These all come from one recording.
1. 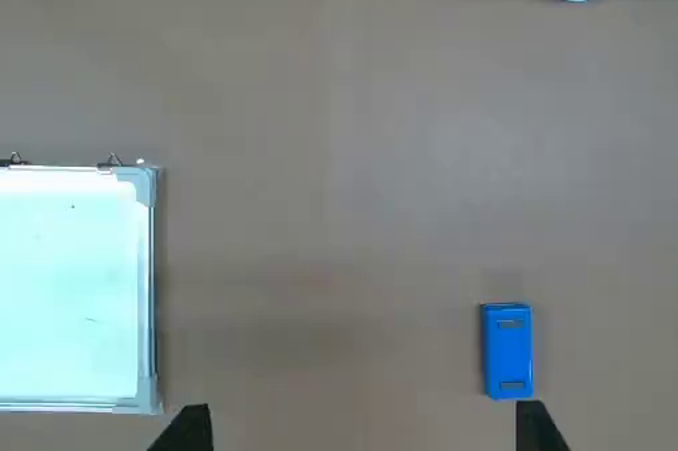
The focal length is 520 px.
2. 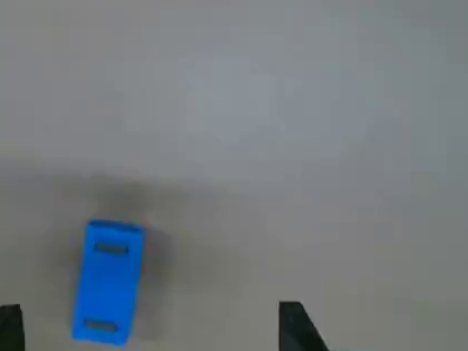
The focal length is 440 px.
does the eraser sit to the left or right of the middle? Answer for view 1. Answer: right
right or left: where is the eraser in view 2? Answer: left
